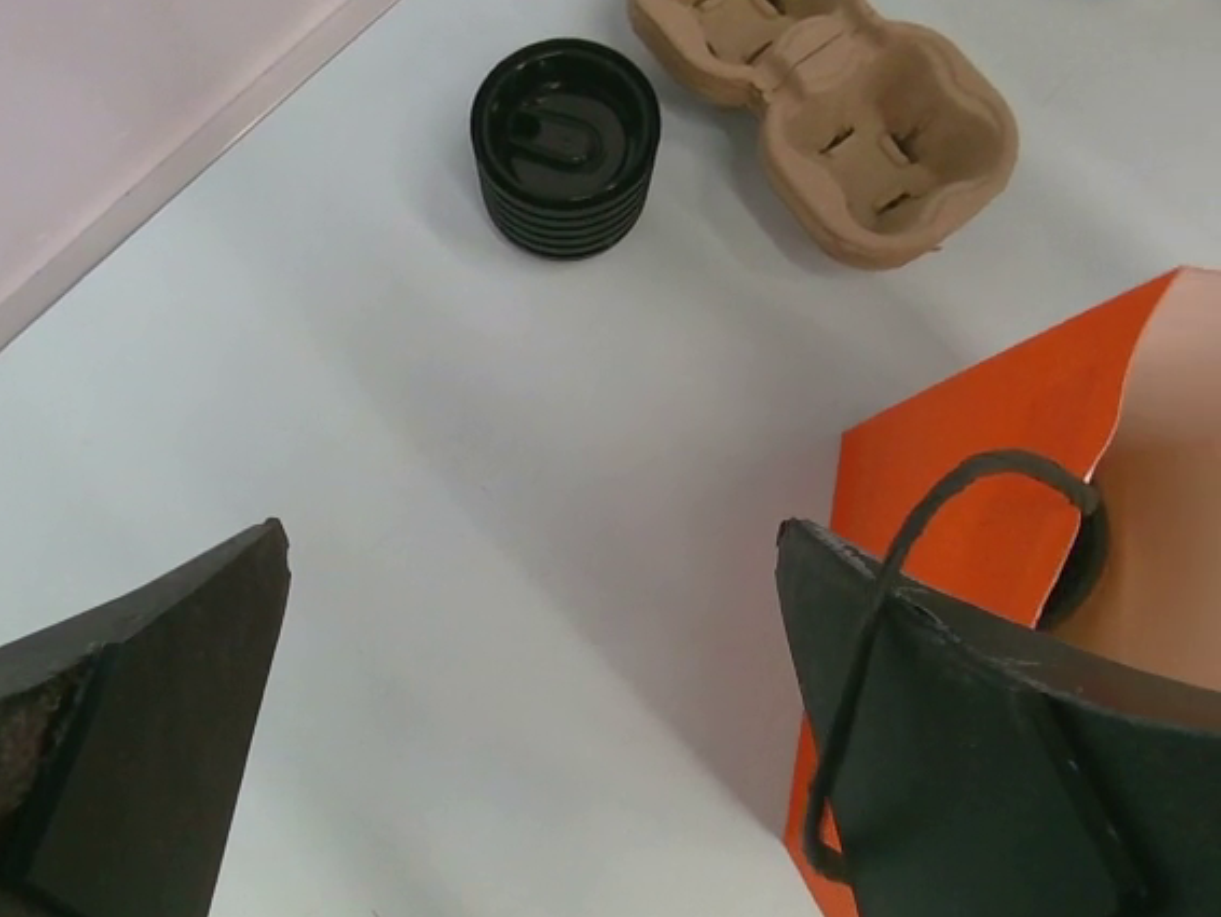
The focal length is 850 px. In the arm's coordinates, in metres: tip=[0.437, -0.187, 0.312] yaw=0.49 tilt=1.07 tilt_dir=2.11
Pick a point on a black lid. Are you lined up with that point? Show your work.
Black lid: pixel (566, 111)
Spot straight below the gripper: (589, 578)
Offset right in the image: about -0.004 m
Offset up in the image: about 0.226 m
Image right, in the arm's axes = (cos(yaw), sin(yaw)) = (cos(0.49), sin(0.49)) = (0.882, 0.471)
Image up, in the arm's axes = (-sin(yaw), cos(yaw)) = (-0.471, 0.882)
Move = offset right * image right + offset up * image up = -0.004 * (0.882, 0.471) + 0.226 * (-0.471, 0.882) = (-0.110, 0.197) m
Goal = tip + move = (0.437, -0.187) + (-0.110, 0.197) = (0.327, 0.010) m
Distance to move = sqrt((-0.110)^2 + 0.197^2) = 0.226 m
Lined up (within 0.02 m)? 0.226 >= 0.02, so no
